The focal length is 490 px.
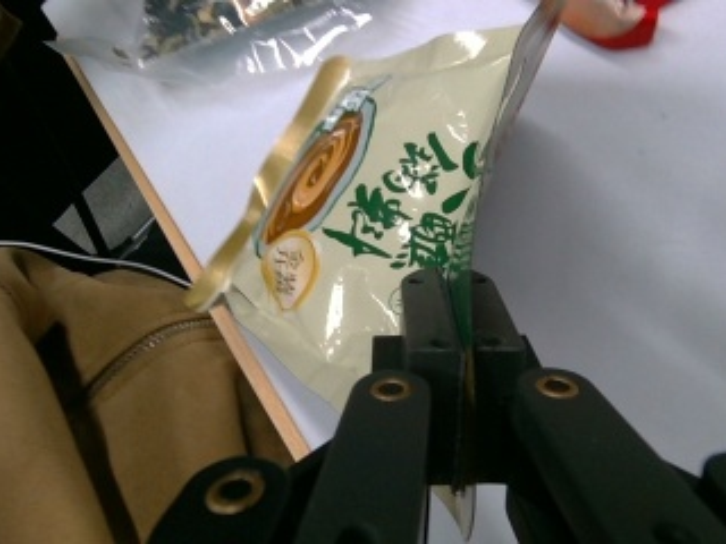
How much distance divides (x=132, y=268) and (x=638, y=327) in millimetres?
306

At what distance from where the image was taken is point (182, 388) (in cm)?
20.8

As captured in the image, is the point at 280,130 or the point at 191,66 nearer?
the point at 280,130

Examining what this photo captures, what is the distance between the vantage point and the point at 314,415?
0.561 ft

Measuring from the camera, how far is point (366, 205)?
146 mm

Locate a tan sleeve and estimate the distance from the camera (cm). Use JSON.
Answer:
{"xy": [32, 397], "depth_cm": 16.9}

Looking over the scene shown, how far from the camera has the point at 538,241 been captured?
0.490ft

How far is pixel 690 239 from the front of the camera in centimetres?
12.8

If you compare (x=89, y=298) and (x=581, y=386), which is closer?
(x=581, y=386)

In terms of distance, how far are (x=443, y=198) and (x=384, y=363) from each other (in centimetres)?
5.3

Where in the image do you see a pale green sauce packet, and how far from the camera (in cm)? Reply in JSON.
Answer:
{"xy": [375, 214], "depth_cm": 14.2}

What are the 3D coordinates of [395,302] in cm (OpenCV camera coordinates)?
(0.9, 0.8, 13.0)

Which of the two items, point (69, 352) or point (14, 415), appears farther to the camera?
point (69, 352)

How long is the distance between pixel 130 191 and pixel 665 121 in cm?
162.5

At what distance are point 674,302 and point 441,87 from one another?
0.283 ft

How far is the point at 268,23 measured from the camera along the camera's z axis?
239 mm

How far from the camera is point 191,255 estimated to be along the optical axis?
0.232 m

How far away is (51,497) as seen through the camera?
15.3 centimetres

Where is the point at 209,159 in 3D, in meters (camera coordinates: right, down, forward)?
(-0.074, -0.055, 0.247)
